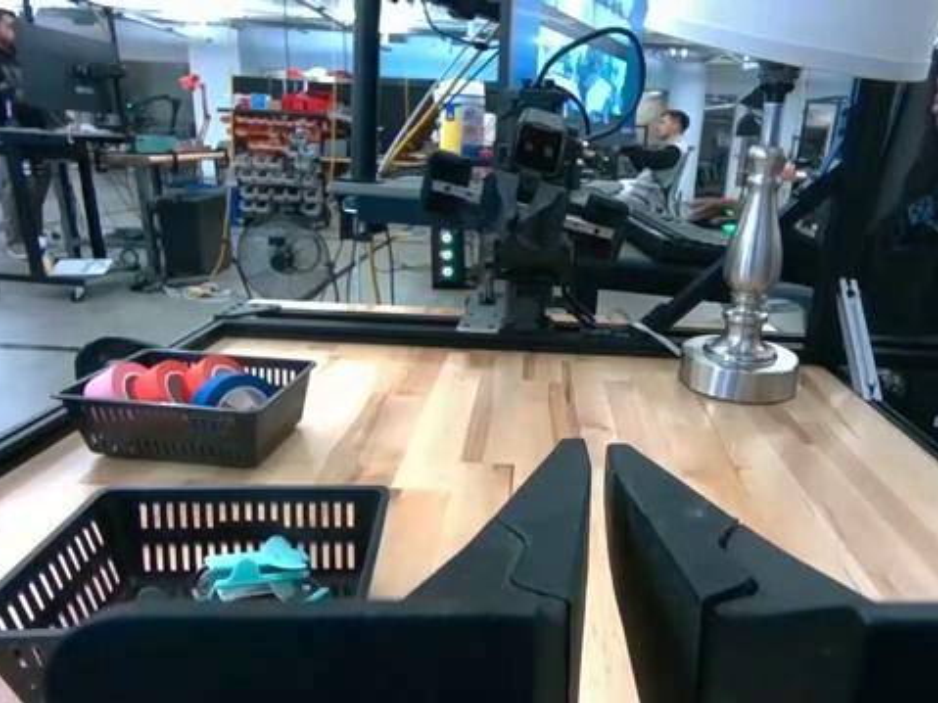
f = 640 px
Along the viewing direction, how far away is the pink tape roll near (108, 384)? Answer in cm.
About 38.0 cm.
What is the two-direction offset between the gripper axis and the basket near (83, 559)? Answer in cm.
Left 20.7 cm, down 11.8 cm.
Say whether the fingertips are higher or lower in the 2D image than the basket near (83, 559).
Higher.
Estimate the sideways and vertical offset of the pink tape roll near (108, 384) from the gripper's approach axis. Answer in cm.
Left 27.1 cm, down 9.0 cm.
